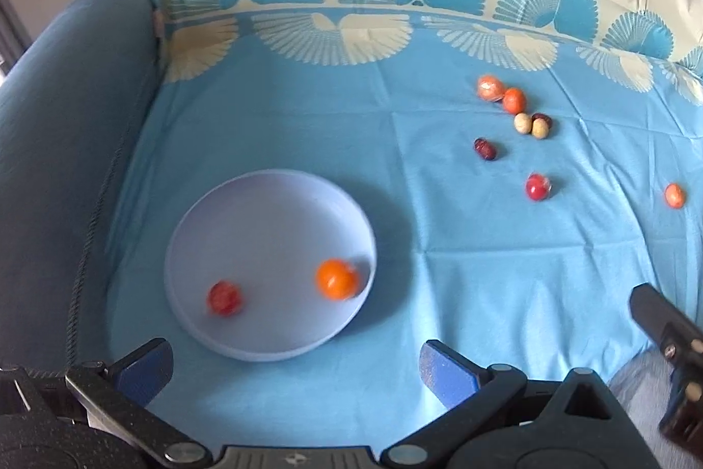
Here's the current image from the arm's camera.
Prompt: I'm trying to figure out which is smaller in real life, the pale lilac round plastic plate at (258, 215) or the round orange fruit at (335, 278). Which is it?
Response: The round orange fruit.

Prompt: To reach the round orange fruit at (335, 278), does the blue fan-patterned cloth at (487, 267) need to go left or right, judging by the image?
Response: Left.

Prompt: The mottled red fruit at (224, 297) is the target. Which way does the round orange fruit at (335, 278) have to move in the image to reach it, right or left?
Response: Left.

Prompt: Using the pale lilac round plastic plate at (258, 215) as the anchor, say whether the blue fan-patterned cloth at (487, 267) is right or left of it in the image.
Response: Right.

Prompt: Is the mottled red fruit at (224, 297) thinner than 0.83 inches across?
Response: No.

